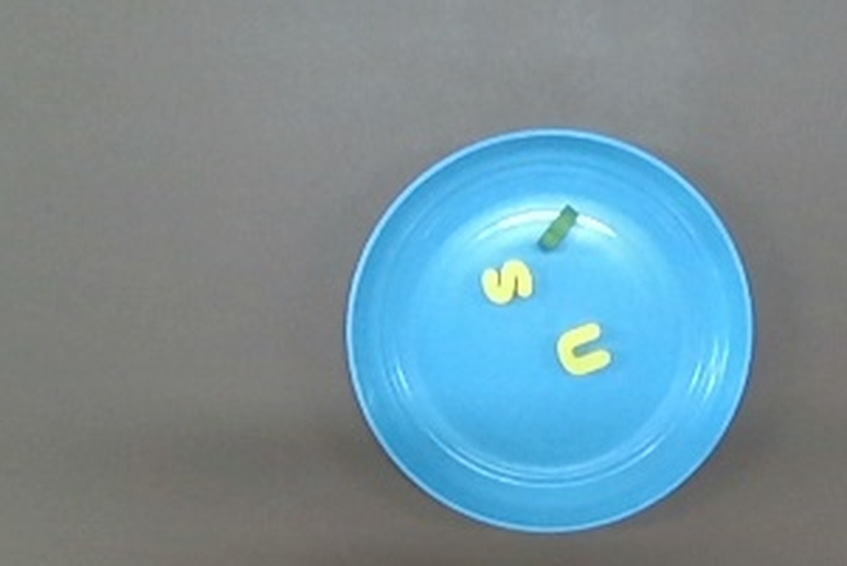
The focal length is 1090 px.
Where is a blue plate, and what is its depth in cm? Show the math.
Location: (521, 437)
Edge pixels: (347, 330), (749, 330)
Size in the image = 749 - 347 = 402 px
Physical size: about 19.6 cm
Depth = focal length * physical size / size in the image = 1090 * 19.6 / 402 = 53.1 cm
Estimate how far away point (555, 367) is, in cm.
55.1
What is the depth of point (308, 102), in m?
0.542
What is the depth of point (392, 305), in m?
0.541
